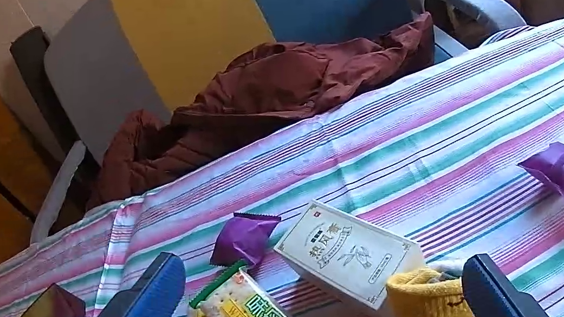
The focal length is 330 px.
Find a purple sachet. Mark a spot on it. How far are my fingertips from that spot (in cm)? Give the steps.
Where the fingertips would meet: pixel (325, 249), depth ≈ 12.9 cm
Purple sachet: pixel (244, 238), depth ≈ 29.1 cm
Forward = object depth - fingertip depth = 29.1 - 12.9 = 16.2 cm
Right of the fingertips ≈ -7.2 cm
Down from the fingertips ≈ 3.7 cm
Straight-line distance = √(forward² + right² + down²) = √(16.2² + (-7.2)² + 3.7²) = 18.1 cm
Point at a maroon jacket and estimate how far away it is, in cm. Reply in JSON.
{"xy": [259, 98], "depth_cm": 50.7}
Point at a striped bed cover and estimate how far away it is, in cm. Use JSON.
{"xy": [542, 130], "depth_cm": 27.4}
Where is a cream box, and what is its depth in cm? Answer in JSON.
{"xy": [351, 260], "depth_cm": 21.2}
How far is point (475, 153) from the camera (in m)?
0.289
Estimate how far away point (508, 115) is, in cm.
30.4
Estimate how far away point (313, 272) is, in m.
0.216
